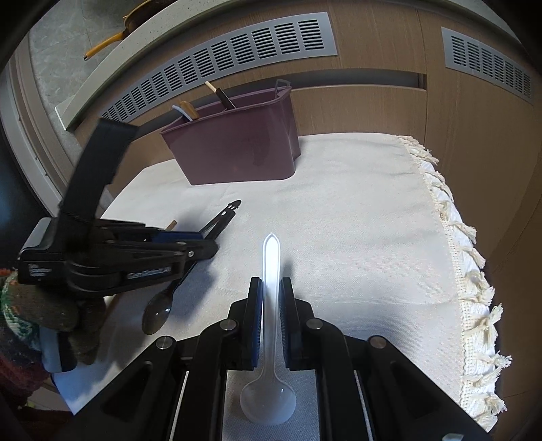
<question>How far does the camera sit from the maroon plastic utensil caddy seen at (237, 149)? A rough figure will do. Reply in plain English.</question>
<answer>Close to 25 cm.</answer>
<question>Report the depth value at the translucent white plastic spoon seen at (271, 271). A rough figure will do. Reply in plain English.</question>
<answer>I'd say 14 cm.</answer>
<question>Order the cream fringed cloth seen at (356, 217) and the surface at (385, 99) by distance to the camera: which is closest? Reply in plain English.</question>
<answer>The cream fringed cloth seen at (356, 217).</answer>
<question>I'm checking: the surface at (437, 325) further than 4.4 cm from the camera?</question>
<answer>yes</answer>
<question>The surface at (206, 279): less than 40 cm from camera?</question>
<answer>yes</answer>
